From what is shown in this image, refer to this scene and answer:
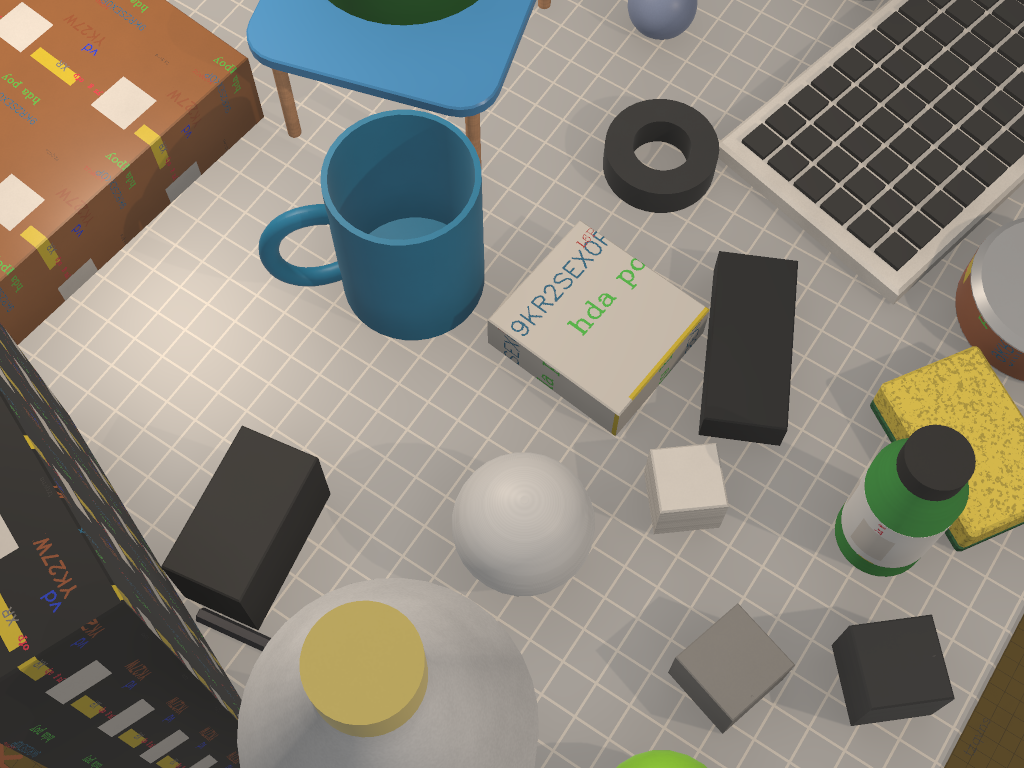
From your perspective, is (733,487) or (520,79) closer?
(733,487)

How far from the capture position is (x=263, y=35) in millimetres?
681

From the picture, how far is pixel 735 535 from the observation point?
66.2 centimetres

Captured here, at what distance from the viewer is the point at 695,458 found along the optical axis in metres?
0.64

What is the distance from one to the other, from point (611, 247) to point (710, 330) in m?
0.07

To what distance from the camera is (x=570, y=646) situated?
2.096 ft

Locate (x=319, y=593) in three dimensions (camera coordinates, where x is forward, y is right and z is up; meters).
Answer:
(0.649, -0.093, -0.101)

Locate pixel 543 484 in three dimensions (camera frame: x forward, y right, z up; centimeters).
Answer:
(60.4, 1.4, -4.5)

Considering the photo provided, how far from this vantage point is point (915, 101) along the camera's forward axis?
0.75 m

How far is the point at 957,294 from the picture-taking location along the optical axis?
2.327 ft

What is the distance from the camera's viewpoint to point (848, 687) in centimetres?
61.9

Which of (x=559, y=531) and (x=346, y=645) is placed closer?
(x=346, y=645)

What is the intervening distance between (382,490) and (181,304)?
152 mm

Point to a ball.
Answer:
(523, 524)

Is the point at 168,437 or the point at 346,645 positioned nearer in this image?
the point at 346,645

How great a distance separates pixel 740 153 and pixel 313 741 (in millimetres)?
481

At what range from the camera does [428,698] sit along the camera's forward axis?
340 millimetres

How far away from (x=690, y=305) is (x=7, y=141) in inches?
14.16

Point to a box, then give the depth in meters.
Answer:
(248, 527), 0.610 meters
